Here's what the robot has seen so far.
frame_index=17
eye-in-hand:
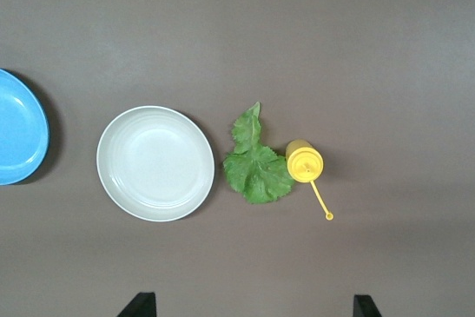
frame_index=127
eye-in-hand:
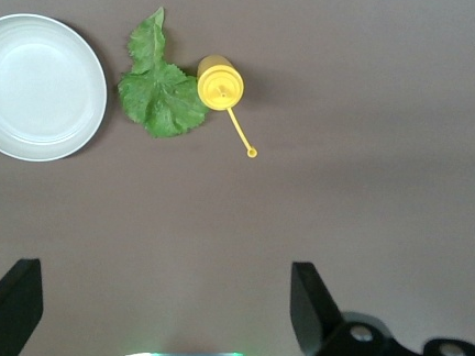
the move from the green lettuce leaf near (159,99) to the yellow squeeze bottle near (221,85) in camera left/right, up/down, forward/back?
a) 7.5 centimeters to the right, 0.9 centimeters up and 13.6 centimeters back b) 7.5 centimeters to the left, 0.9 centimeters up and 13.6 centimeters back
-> a
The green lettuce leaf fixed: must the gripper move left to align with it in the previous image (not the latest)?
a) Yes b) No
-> a
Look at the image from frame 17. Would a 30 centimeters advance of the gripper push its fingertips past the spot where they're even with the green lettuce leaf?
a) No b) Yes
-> a
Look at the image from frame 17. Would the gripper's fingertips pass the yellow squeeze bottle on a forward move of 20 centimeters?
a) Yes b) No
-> b
